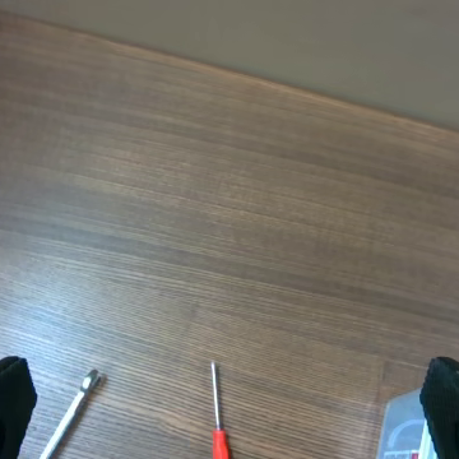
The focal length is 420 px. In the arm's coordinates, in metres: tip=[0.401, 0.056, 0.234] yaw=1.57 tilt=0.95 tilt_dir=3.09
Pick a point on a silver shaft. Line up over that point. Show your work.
Silver shaft: pixel (93, 378)
Going straight down, the gripper lands at: (204, 427)
Gap right in the image ≈ -0.088 m
Gap up in the image ≈ 0.034 m
Image right, in the arm's axes = (cos(yaw), sin(yaw)) = (cos(1.57), sin(1.57)) = (0.001, 1.000)
Image up, in the arm's axes = (-sin(yaw), cos(yaw)) = (-1.000, 0.001)
Move = gap right × image right + gap up × image up = -0.088 × (0.001, 1.000) + 0.034 × (-1.000, 0.001) = (-0.034, -0.088) m
New position = tip + move = (0.401, 0.056) + (-0.034, -0.088) = (0.367, -0.032) m
Distance to move = √((-0.034)² + (-0.088)²) = 0.094 m
Already lined up (within 0.02 m)? 0.094 ≥ 0.02, so no
